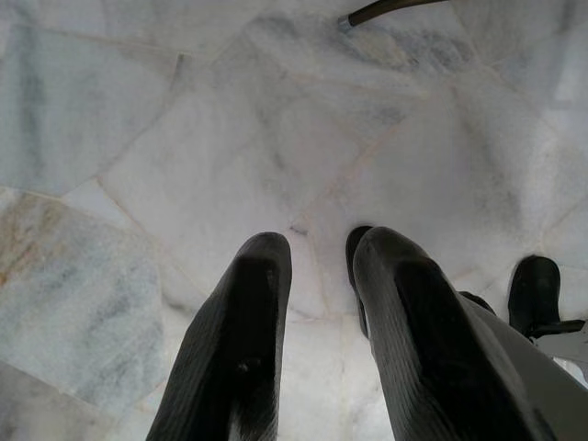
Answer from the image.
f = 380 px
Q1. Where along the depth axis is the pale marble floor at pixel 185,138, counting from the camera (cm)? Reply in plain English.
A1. It's about 68.7 cm away.

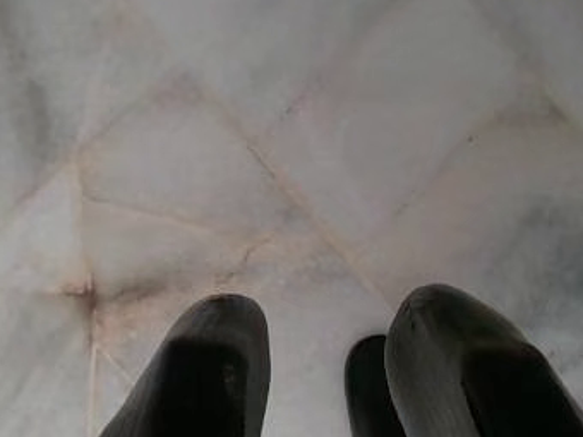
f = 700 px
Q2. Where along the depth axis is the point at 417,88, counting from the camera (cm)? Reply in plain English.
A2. It's about 69.8 cm away.

